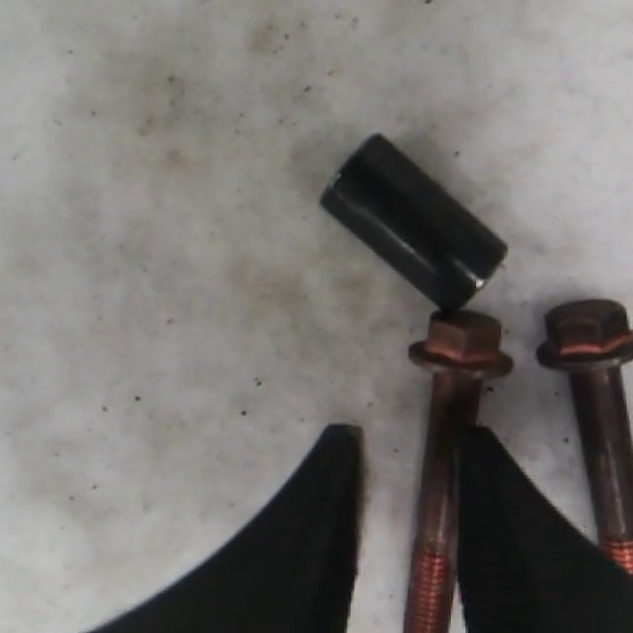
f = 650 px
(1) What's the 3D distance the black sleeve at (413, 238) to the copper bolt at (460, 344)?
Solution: 0.9 in
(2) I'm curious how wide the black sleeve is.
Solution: 0.7 in
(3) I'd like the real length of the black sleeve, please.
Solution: 1.4 in
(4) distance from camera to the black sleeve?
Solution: 4.8 in
